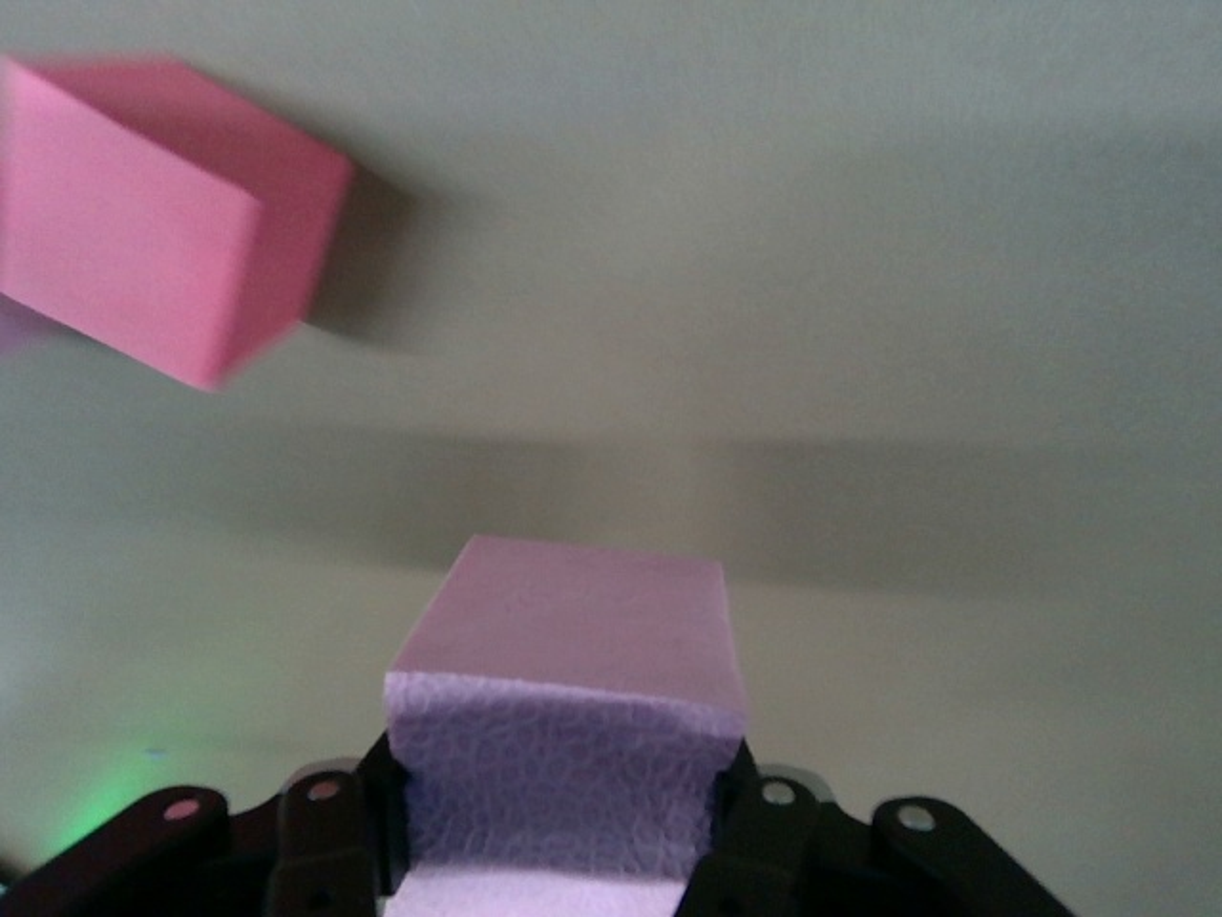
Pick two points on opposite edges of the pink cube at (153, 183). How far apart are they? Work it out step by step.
Actual span ≈ 8.1 cm
Opposite edges: (84, 333), (204, 77)
Span in the image = √((204 - 84)² + (333 - 77)²) = 283 px
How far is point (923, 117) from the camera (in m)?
0.206
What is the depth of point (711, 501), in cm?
27.4
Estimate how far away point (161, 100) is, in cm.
18.8
